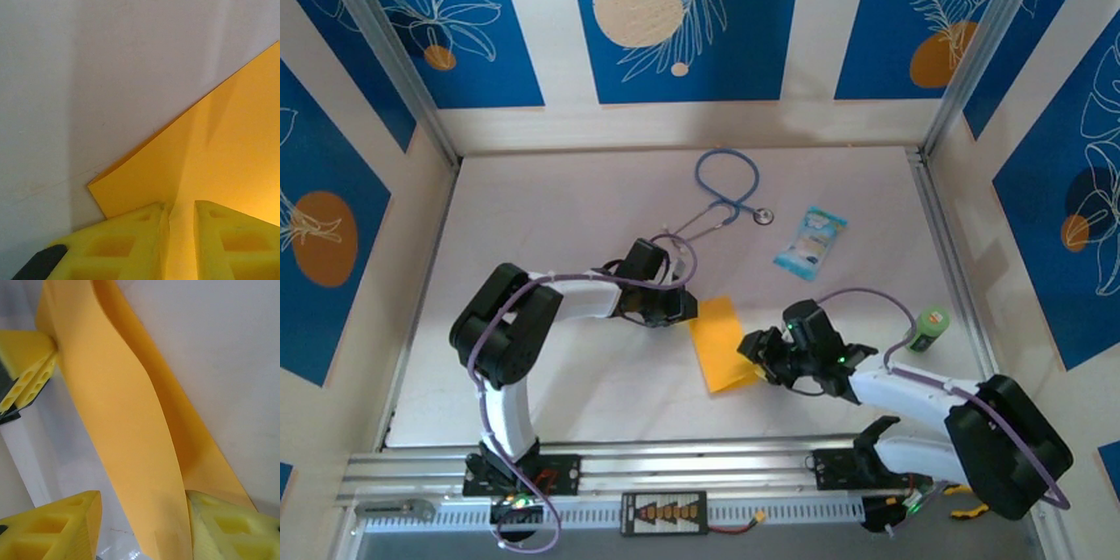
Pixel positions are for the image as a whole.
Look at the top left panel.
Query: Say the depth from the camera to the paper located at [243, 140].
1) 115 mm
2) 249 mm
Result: 1
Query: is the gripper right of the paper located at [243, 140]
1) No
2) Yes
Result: 1
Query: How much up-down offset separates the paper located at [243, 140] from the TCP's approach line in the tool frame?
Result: Up: 12 mm
